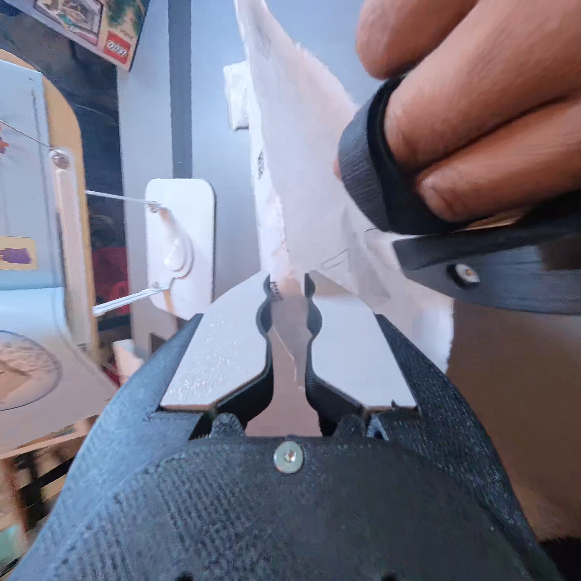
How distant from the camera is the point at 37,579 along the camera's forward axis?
0.038 metres

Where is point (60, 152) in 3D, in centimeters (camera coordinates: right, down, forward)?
(-20.5, -12.3, 21.7)

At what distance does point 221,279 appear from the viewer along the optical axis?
1.214ft

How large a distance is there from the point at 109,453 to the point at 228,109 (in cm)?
36.1

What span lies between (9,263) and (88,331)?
93 millimetres

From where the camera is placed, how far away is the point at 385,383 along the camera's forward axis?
69 mm

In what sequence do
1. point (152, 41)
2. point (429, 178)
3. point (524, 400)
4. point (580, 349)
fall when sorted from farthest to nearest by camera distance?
point (152, 41) → point (524, 400) → point (580, 349) → point (429, 178)

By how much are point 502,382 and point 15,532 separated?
2.393 meters

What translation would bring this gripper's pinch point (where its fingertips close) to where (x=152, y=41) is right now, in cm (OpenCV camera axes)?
(-20.4, -36.0, 21.8)

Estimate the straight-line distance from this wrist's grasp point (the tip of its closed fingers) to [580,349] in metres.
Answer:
0.230

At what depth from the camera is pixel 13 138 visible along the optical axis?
204 mm

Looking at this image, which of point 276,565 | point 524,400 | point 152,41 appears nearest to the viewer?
point 276,565

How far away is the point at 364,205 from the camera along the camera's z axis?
3.08 inches

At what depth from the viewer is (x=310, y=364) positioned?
7.5 centimetres

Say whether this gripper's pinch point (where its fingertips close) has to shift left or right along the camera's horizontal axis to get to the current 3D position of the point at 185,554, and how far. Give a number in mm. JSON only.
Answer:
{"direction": "left", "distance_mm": 16}

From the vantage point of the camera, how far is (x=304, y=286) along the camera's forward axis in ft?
0.406

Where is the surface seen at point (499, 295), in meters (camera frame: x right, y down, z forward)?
(0.048, 0.001, 0.056)

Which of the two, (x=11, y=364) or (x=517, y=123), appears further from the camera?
(x=11, y=364)

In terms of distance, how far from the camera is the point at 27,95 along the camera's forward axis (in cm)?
20.2

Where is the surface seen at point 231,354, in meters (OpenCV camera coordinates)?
(-0.019, 0.020, 0.078)

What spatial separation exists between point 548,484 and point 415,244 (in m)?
0.281

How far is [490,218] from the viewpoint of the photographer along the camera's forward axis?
65 millimetres

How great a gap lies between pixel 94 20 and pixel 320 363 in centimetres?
54.6

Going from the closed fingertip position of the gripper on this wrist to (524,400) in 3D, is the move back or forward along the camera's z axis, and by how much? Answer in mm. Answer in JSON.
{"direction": "forward", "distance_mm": 63}

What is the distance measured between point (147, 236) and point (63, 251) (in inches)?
8.26

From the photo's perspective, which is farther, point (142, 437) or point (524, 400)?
point (524, 400)

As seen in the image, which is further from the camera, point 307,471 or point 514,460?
point 514,460
